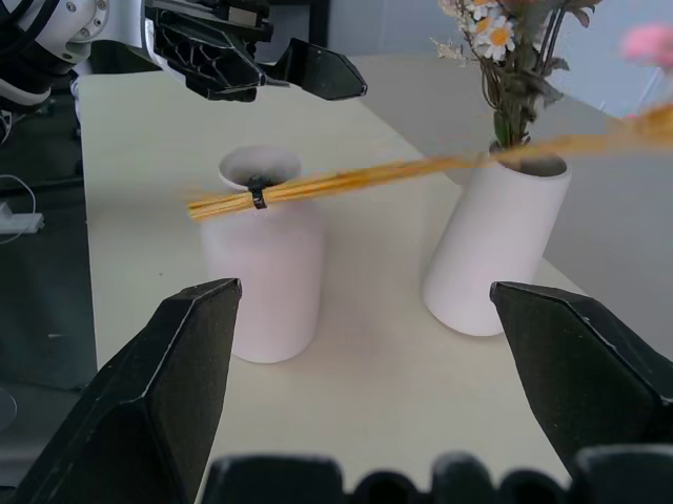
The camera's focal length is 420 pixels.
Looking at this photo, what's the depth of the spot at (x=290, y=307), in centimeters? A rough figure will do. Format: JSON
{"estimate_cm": 26}
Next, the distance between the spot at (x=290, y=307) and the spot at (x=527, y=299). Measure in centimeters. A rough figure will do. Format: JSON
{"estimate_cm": 19}
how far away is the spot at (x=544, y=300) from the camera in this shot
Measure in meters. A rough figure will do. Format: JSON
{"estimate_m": 0.08}
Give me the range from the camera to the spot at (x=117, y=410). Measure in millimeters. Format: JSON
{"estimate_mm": 56}
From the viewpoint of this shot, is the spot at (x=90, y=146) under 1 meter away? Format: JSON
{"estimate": true}
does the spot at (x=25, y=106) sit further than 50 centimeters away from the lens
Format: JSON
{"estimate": false}
